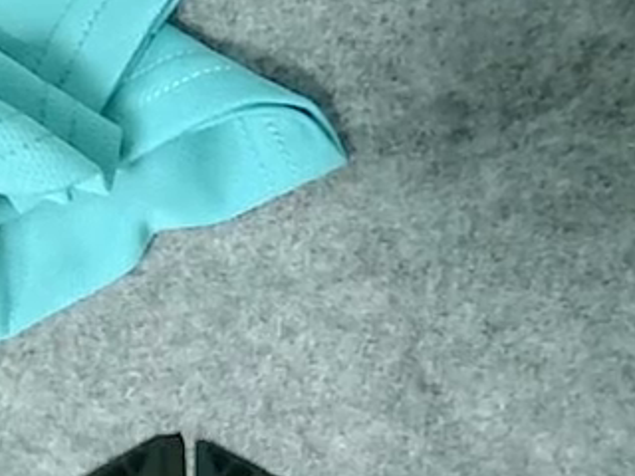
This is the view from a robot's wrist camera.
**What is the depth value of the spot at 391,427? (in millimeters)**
204 millimeters.

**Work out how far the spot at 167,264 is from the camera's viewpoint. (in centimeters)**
19.3 centimeters.

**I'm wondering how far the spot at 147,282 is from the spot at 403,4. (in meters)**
0.077 meters.

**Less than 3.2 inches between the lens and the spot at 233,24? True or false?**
False.

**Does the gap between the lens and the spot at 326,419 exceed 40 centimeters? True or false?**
False.

